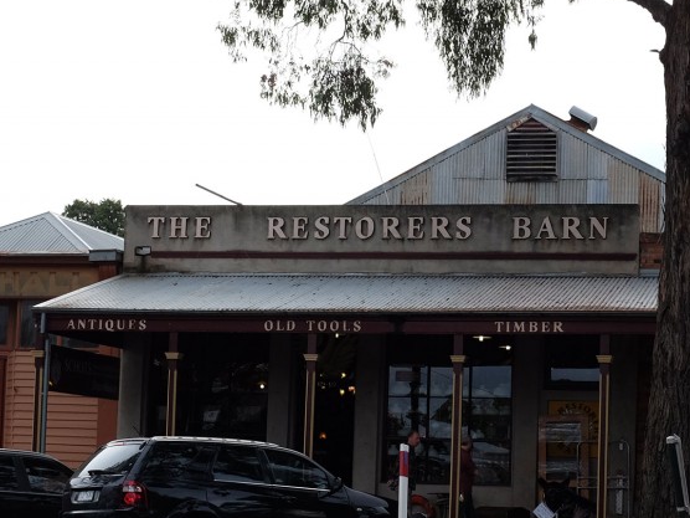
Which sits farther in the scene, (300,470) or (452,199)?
(452,199)

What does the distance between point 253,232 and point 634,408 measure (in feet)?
23.6

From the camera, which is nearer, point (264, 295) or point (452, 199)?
point (264, 295)

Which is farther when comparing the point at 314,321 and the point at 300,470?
the point at 314,321

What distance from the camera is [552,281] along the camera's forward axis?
23.6 meters

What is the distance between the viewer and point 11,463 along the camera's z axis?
63.4 feet

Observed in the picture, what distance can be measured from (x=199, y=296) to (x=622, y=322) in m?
6.97

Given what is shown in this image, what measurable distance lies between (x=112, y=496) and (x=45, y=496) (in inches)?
146

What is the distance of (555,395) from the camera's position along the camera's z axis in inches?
927

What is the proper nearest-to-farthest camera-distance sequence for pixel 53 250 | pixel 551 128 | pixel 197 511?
pixel 197 511, pixel 53 250, pixel 551 128

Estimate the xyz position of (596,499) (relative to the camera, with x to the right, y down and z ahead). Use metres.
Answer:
(3.85, 3.69, 22.31)

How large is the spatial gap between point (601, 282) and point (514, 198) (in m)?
15.7

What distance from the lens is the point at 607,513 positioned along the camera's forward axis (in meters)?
22.7

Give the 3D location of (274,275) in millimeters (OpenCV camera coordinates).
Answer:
(-1193, 277, 25194)

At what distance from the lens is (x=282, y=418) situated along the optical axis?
24926 mm

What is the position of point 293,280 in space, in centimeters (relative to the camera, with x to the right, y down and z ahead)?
(-86, 36, 2477)

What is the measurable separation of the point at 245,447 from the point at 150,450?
49.5 inches

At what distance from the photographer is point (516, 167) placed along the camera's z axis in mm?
39330

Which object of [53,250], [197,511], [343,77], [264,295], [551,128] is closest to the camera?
[197,511]

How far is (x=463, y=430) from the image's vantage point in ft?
78.2

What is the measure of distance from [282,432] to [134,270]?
156 inches

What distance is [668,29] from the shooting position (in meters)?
17.7

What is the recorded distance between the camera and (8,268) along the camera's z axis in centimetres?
2710
